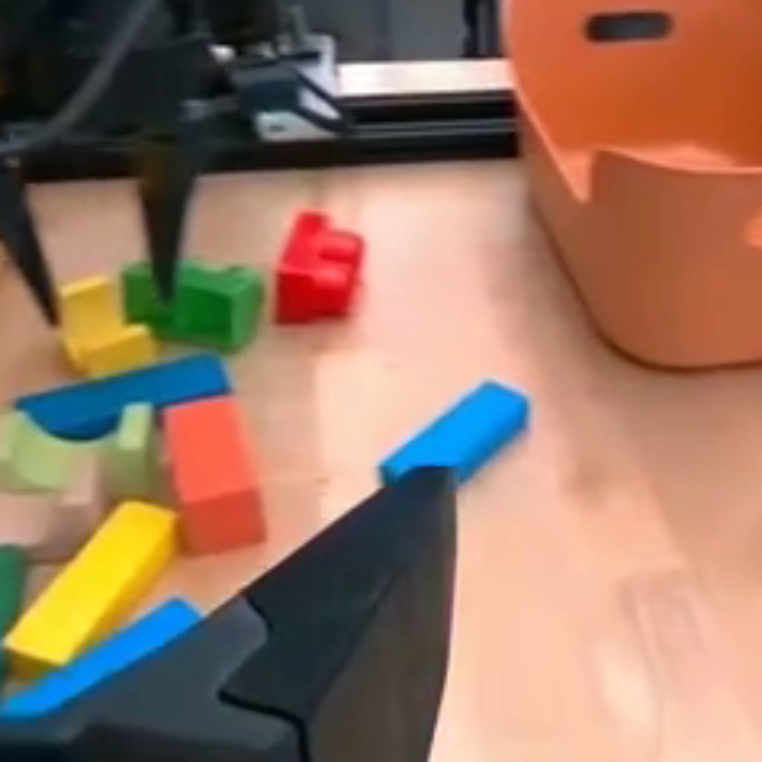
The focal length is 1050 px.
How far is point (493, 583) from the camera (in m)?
0.40
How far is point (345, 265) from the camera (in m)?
0.54
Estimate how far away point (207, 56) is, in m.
0.37
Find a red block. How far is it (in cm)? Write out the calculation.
Location: (326, 249)
Edges: (278, 266), (358, 272)
Apparent size = sqrt((358 - 278)^2 + (272 - 266)^2) = 80 px
Real size: about 4.0 cm
Depth = focal length * real size / apparent size = 1050 * 4.0 / 80 = 52.5 cm
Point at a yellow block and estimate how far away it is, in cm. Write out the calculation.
Location: (98, 586)
Edges: (23, 674), (165, 512)
Apparent size = sqrt((165 - 23)^2 + (674 - 512)^2) = 215 px
Real size: about 7.5 cm
Depth = focal length * real size / apparent size = 1050 * 7.5 / 215 = 36.6 cm
